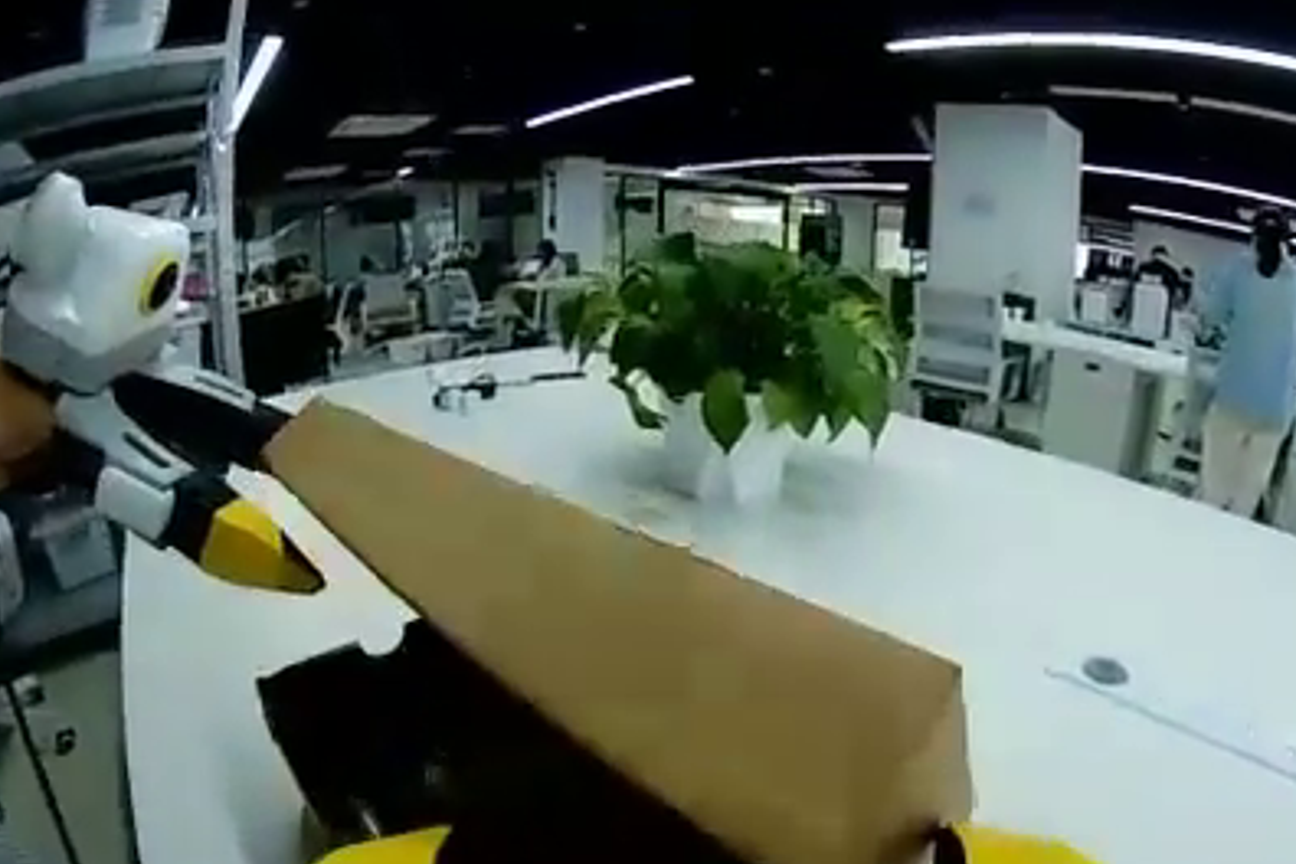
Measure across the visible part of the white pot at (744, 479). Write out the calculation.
True size ~ 13.8 cm
Edge pixels: (667, 441), (787, 456)
Size in pixels = sqrt((787 - 667)**2 + (456 - 441)**2) = 121 px
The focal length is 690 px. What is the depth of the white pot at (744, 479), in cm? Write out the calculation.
Depth = focal length * true size / size in pixels = 690 * 13.8 / 121 = 78.7 cm
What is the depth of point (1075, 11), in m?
2.570
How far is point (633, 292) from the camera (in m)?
0.680
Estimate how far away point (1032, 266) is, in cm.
479.7
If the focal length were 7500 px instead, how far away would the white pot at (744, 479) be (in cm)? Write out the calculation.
Depth = focal length * true size / size in pixels = 7500 * 13.8 / 121 = 855.4 cm
